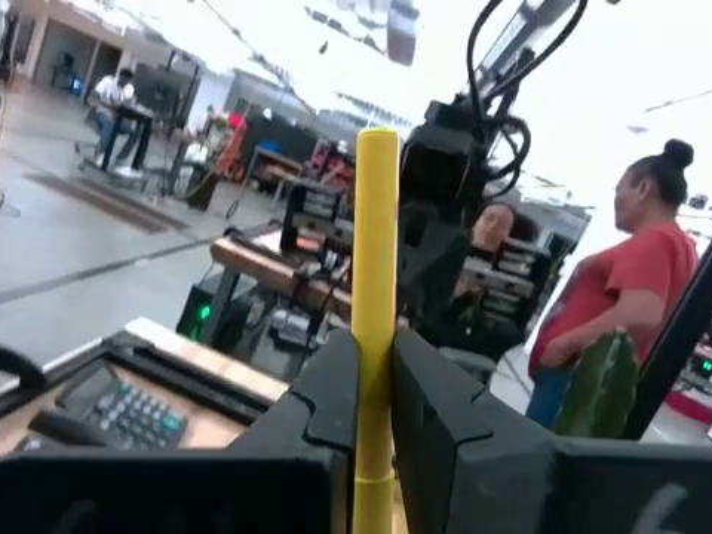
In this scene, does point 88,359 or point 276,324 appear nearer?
point 88,359

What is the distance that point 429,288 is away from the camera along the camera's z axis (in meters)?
0.335

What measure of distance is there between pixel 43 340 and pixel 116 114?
3.924m

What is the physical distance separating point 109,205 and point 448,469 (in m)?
5.413

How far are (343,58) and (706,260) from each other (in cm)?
515.6

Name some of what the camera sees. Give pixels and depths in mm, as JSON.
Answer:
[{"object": "red shirt", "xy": [643, 269], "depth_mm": 1528}]

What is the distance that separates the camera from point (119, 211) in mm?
4726

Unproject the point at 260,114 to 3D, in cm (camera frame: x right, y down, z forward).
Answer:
(-109.1, -172.6, 541.4)

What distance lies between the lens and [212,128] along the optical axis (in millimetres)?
5453

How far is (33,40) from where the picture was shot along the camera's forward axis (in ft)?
17.156

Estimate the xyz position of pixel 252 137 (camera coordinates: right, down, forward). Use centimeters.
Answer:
(-118.6, -148.8, 546.6)

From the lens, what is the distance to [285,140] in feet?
17.945

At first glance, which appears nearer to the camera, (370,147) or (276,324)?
(370,147)

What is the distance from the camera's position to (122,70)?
523.8cm

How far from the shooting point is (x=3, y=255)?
2.848 metres

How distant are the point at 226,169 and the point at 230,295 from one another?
152.96 inches

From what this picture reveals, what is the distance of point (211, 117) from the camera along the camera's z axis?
5.432m

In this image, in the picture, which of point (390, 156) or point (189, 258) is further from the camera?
point (189, 258)
